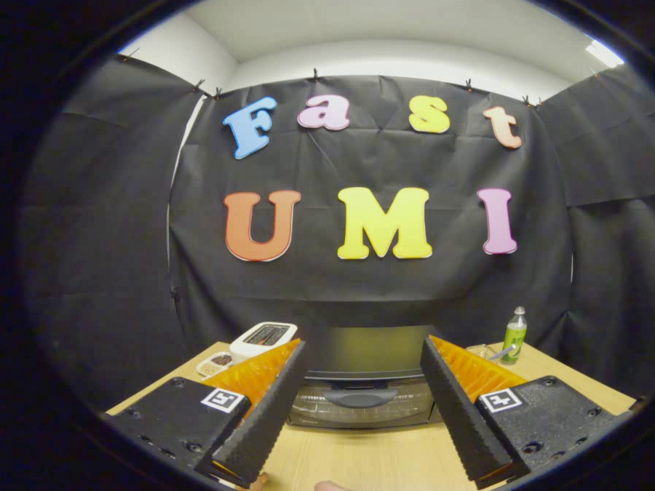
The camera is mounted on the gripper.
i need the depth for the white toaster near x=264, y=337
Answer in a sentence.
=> Measured from the camera, the white toaster near x=264, y=337 is 20.1 in away.
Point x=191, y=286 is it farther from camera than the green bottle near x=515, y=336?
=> yes
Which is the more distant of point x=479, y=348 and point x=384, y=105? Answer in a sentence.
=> Of point x=479, y=348 and point x=384, y=105, the more distant from the viewpoint is point x=384, y=105.
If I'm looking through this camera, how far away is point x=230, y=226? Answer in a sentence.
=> Looking through the camera, point x=230, y=226 is about 33.6 in away.
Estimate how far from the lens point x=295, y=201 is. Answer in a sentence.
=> The range from the camera to point x=295, y=201 is 33.1 in.
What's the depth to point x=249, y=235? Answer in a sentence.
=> Relative to the camera, point x=249, y=235 sits at a depth of 33.4 in.
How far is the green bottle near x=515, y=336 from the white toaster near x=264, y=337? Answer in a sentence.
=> The distance separating the green bottle near x=515, y=336 and the white toaster near x=264, y=337 is roughly 25.7 in.
